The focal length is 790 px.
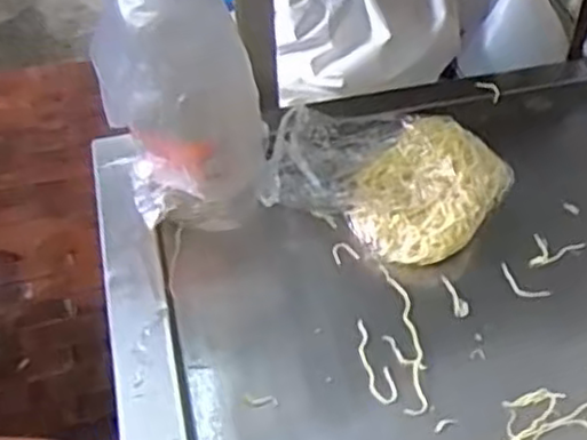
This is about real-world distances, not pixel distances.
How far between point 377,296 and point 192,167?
21.5 centimetres

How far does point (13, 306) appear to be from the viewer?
1.799 metres

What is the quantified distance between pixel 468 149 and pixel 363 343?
0.236 m

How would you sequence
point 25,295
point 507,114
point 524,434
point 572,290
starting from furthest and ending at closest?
point 25,295 > point 507,114 > point 572,290 > point 524,434

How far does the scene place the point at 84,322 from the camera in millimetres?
1724

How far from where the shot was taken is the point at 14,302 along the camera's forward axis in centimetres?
179.9

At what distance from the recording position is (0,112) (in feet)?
7.569

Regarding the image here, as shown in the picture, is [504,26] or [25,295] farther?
[25,295]

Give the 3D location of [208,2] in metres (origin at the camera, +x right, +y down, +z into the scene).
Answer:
(-0.066, -0.171, 0.628)

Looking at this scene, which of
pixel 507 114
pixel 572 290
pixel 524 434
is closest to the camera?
pixel 524 434

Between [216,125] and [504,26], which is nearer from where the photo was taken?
[216,125]

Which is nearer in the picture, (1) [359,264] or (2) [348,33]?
(1) [359,264]

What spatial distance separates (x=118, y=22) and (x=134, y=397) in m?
0.311

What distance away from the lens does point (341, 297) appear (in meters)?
0.776

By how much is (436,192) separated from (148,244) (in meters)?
0.287

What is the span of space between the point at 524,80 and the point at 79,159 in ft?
4.566

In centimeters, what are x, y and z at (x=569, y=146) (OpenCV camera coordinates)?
(33.1, -8.8, 92.0)

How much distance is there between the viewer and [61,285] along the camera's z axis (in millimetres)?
1805

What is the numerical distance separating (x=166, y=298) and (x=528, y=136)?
0.468 m

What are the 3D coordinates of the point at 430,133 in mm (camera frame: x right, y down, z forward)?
(145, -92, 826)

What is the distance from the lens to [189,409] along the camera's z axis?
2.289ft

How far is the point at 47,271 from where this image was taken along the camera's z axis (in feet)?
5.985

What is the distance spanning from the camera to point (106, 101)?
75.2 cm
